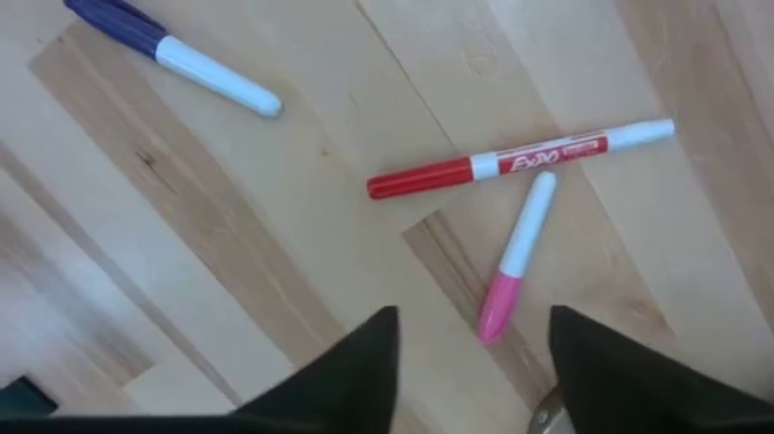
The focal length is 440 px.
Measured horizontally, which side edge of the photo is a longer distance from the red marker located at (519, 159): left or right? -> Left.
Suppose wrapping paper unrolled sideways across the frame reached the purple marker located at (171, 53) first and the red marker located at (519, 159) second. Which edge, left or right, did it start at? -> Left.
